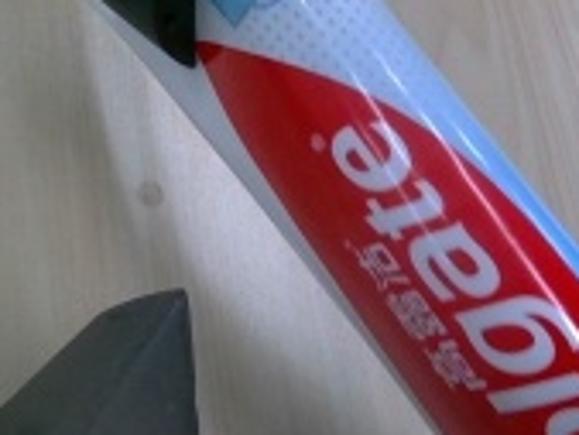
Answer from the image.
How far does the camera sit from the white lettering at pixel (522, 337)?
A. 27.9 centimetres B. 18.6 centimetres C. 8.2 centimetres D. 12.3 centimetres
C
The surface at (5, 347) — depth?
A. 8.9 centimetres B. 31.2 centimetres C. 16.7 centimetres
C
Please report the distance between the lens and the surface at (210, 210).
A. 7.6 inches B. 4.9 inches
A
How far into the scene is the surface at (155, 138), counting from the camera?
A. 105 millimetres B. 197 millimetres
B
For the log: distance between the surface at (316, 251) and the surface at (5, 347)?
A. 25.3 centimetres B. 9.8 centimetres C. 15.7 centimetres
B
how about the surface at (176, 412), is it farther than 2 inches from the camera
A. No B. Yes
B
